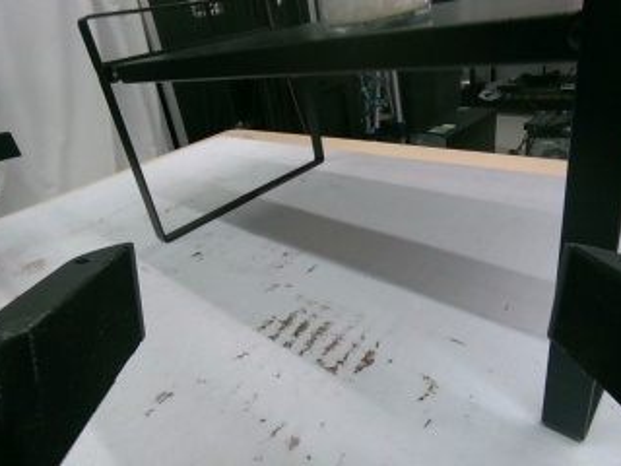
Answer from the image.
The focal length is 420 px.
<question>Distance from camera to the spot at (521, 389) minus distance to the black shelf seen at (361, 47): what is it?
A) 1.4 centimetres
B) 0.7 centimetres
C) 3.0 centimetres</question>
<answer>C) 3.0 centimetres</answer>
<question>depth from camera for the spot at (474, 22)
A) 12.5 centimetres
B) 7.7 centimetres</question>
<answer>A) 12.5 centimetres</answer>
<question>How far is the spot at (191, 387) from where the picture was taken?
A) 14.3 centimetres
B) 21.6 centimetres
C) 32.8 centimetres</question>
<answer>B) 21.6 centimetres</answer>
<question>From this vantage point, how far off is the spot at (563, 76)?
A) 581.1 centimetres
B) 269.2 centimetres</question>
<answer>B) 269.2 centimetres</answer>
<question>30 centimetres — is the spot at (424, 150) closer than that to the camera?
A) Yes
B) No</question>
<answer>B) No</answer>
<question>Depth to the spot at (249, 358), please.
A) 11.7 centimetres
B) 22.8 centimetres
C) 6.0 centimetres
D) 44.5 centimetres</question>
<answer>B) 22.8 centimetres</answer>
